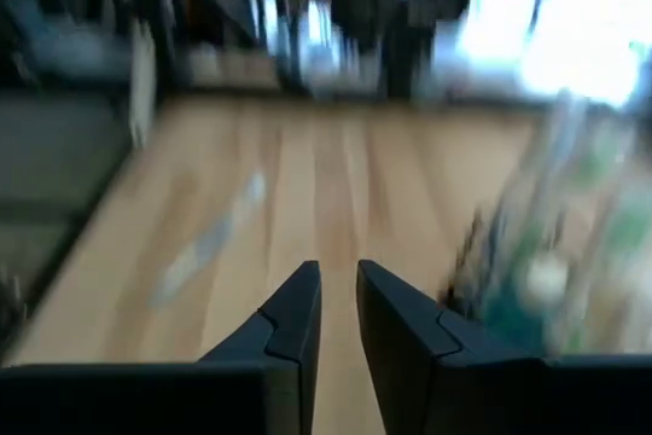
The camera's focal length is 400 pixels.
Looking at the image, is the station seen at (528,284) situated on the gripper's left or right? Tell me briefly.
Easy: right.
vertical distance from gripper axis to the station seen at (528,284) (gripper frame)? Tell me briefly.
67 millimetres down relative to the gripper axis.
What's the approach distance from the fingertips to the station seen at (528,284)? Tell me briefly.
That'd be 110 millimetres.
